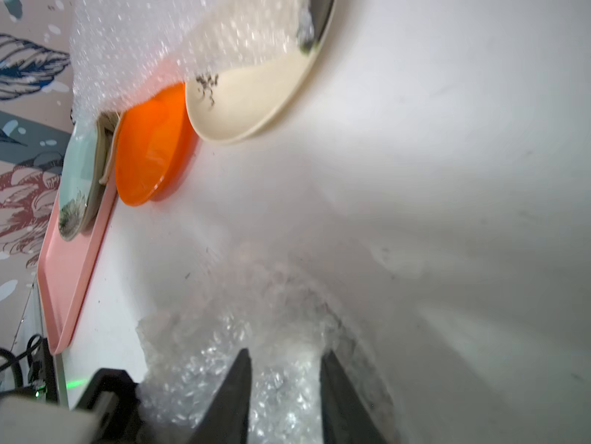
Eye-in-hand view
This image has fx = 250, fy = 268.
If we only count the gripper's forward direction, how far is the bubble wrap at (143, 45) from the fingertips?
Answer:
22.3 cm
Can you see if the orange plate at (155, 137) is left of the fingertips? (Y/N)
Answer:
Y
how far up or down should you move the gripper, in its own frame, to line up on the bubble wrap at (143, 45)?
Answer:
up by 12.2 cm
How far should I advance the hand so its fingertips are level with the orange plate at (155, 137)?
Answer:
22.7 cm
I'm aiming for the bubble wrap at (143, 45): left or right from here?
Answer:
left
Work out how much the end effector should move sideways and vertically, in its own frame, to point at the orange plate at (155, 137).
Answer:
left by 14.9 cm, then up by 4.0 cm
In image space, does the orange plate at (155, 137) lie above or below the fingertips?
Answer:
above
